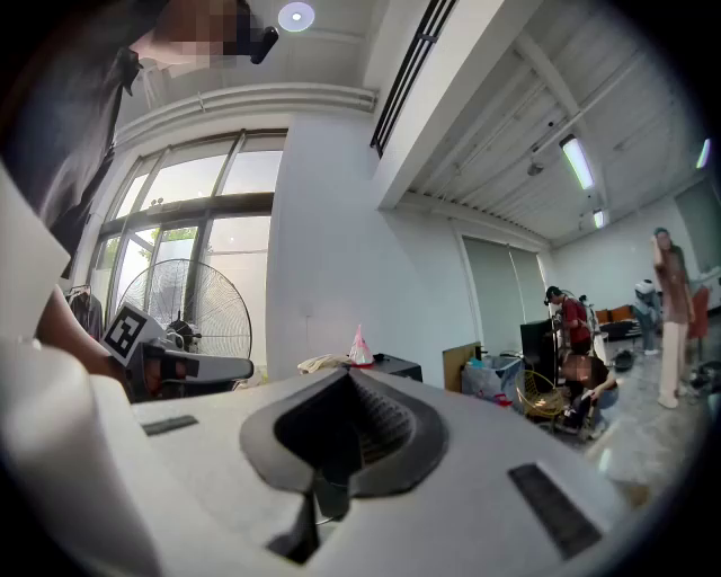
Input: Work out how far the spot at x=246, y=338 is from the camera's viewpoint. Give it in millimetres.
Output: 1528
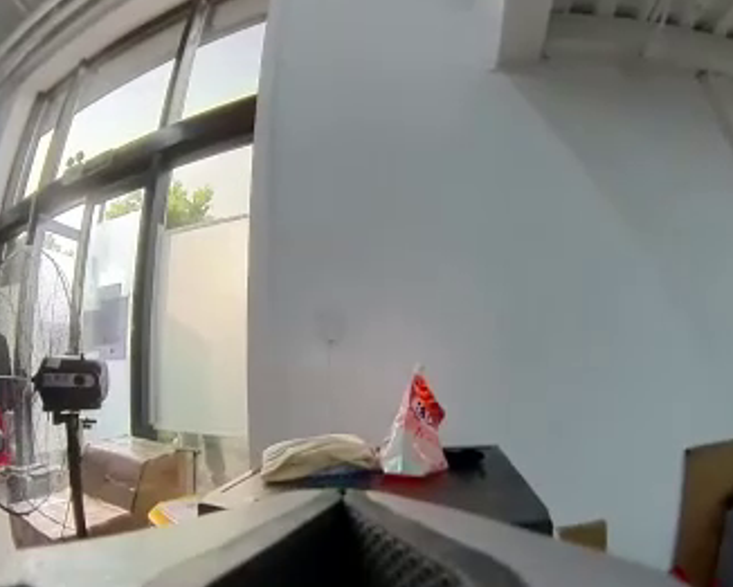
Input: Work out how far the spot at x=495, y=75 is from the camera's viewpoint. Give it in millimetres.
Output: 1361
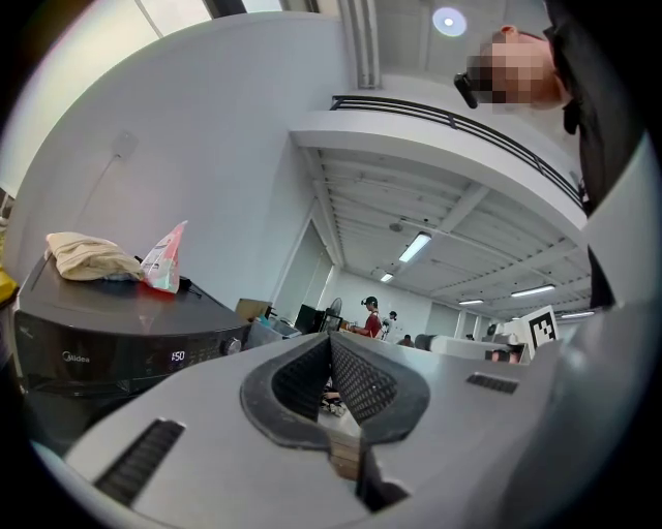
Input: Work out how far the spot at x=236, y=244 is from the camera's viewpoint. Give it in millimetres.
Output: 1200
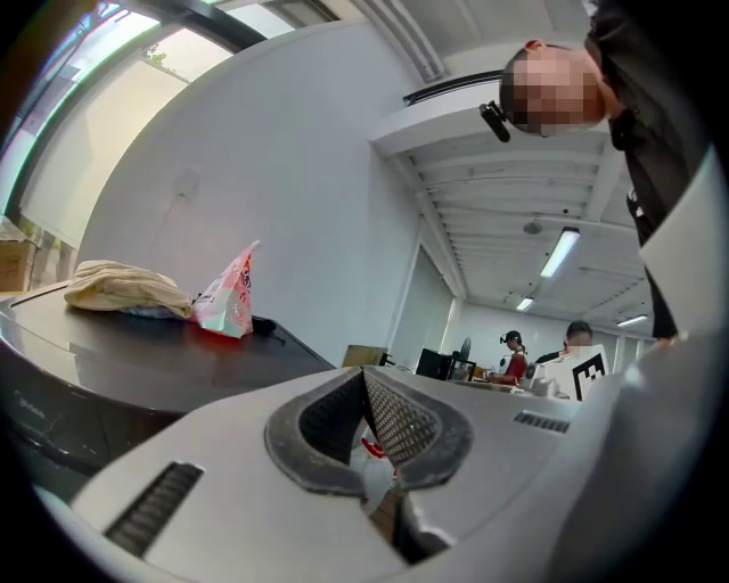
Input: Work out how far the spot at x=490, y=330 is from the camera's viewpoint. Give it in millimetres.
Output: 3525
